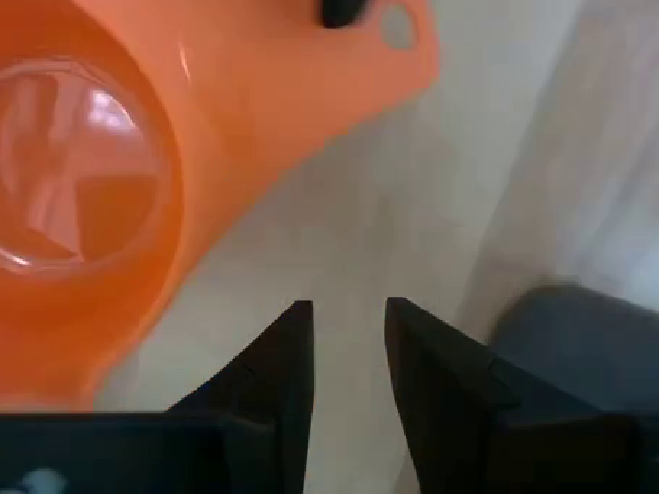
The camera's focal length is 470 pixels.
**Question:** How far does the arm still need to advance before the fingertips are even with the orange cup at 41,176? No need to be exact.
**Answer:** About 0.06 meters, forward only.

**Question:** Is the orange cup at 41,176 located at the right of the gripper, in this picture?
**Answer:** Nope

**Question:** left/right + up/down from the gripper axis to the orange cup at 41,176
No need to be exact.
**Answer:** Shift 0.10 meters left and 0.02 meters up.

